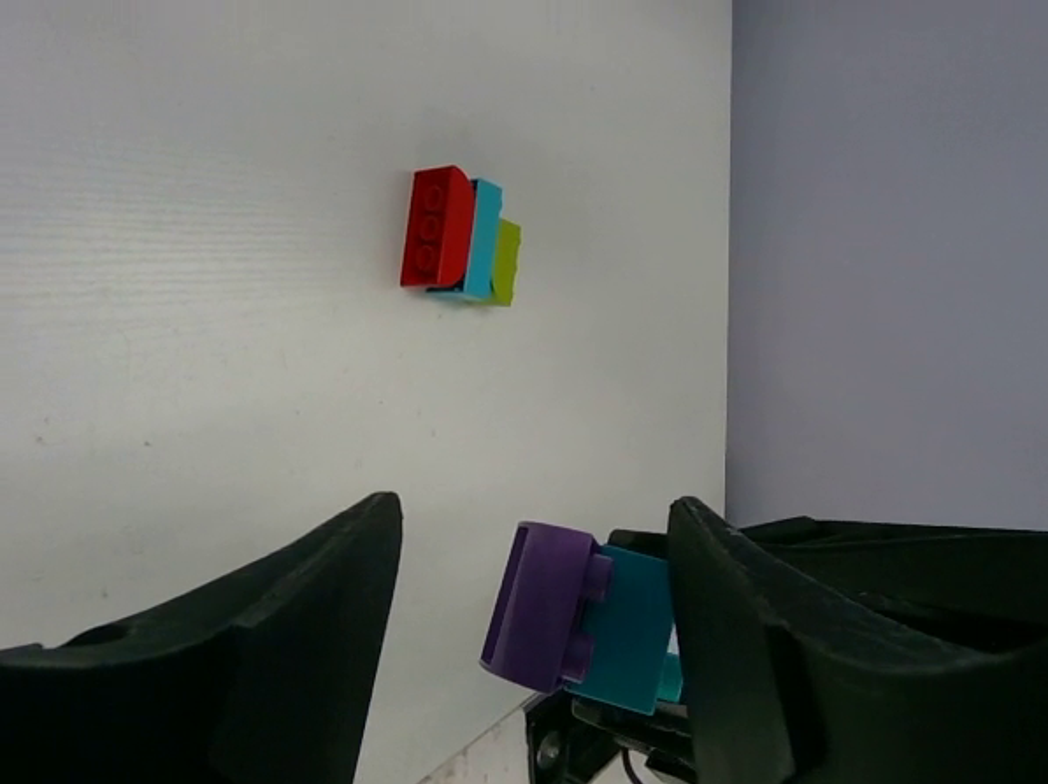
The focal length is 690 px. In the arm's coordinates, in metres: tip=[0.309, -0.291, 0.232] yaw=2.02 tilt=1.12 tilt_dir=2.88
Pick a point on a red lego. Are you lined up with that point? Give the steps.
Red lego: at (439, 232)
Spot straight below the gripper: (123, 430)
Error right in the image ≈ 0.143 m
Error up in the image ≈ 0.091 m
Image right, in the arm's axes = (cos(yaw), sin(yaw)) = (cos(2.02), sin(2.02)) = (-0.434, 0.901)
Image up, in the arm's axes = (-sin(yaw), cos(yaw)) = (-0.901, -0.434)
Move = error right × image right + error up × image up = 0.143 × (-0.434, 0.901) + 0.091 × (-0.901, -0.434) = (-0.144, 0.089) m
Target = tip + move = (0.309, -0.291) + (-0.144, 0.089) = (0.165, -0.202) m
Distance to move = √((-0.144)² + 0.089²) = 0.169 m
Lined up (within 0.02 m)? 0.169 ≥ 0.02, so no
